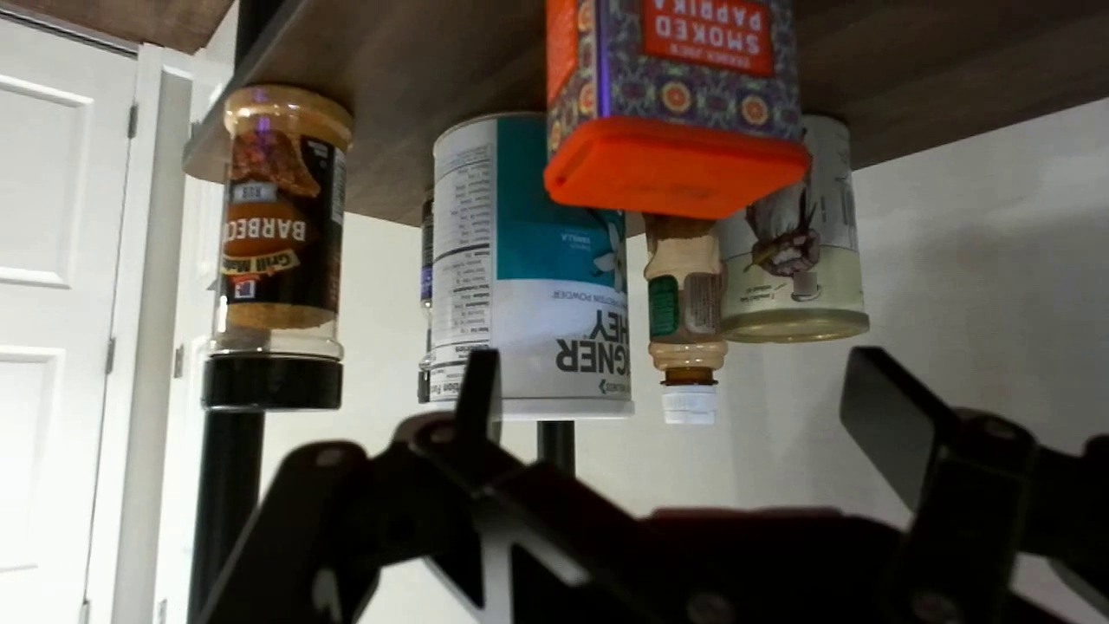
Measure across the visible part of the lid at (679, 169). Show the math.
True size ≈ 6.7 cm
Edge pixels: (553, 156), (794, 182)
Size in pixels = √((794 - 553)² + (182 - 156)²) = 242 px
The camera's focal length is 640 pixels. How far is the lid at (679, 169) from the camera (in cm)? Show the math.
Depth = focal length · true size / size in pixels = 640 · 6.7 / 242 = 17.7 cm
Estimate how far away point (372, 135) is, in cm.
32.1
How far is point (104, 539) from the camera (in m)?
1.90
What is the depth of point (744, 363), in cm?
52.6
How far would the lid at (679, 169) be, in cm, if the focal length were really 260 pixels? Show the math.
Depth = focal length · true size / size in pixels = 260 · 6.7 / 242 = 7.2 cm
